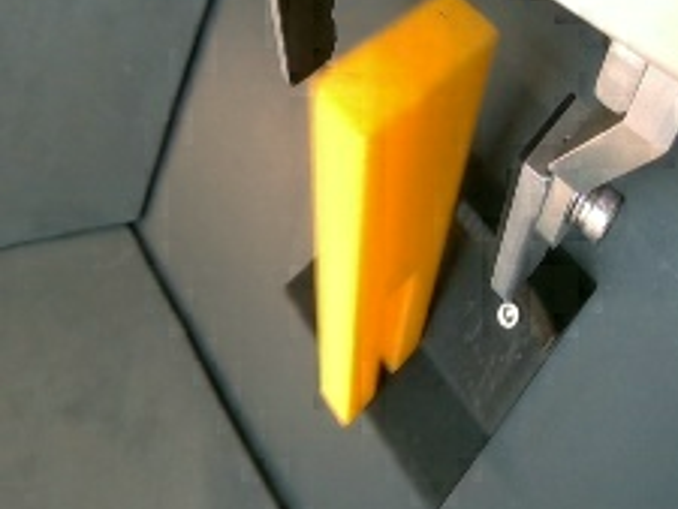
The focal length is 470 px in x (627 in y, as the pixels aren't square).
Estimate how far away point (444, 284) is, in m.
0.242
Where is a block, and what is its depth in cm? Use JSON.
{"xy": [393, 118], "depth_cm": 11.4}
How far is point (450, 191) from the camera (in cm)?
16.5
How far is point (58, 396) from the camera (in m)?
0.358
